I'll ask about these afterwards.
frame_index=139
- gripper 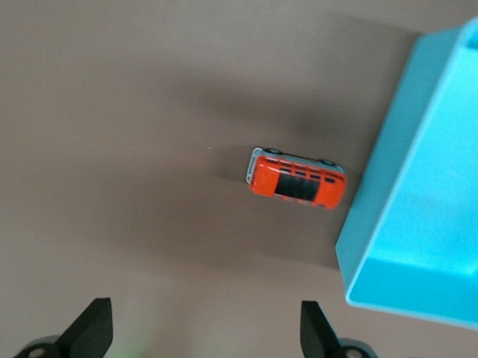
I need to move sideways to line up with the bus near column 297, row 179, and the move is 92 millimetres to the right.
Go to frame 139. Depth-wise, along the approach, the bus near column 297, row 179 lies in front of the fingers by 219 millimetres.
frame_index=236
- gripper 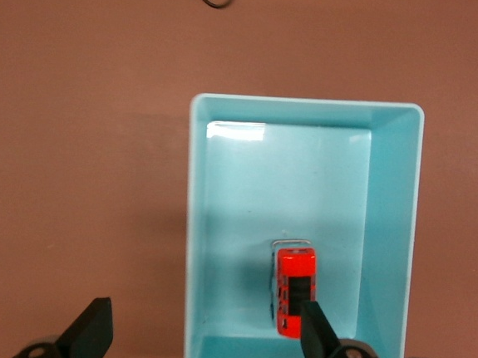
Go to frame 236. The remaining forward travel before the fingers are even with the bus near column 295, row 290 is 199 millimetres.
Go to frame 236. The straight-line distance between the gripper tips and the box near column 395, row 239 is 282 millimetres.
